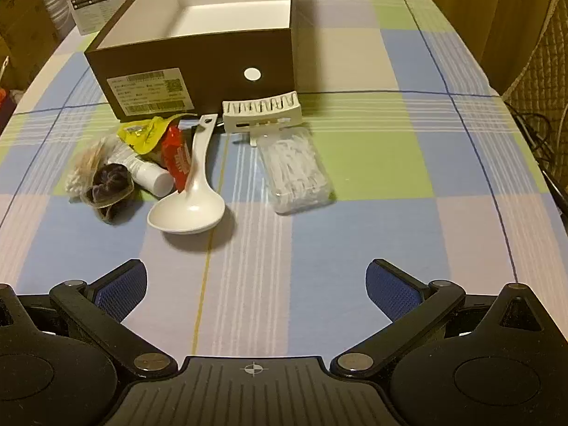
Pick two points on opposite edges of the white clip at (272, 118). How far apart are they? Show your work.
True size ≈ 8.3 cm
Edges: (224, 125), (301, 114)
Apparent size = √((301 - 224)² + (125 - 114)²) = 78 px
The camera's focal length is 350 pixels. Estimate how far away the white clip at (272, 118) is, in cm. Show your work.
Distance from the camera = focal length × true size / apparent size = 350 × 8.3 / 78 = 37.2 cm
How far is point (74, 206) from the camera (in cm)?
35.6
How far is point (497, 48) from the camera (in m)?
0.77
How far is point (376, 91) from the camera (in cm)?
41.9
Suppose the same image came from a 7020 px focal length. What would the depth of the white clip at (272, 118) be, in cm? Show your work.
Distance from the camera = focal length × true size / apparent size = 7020 × 8.3 / 78 = 747.0 cm
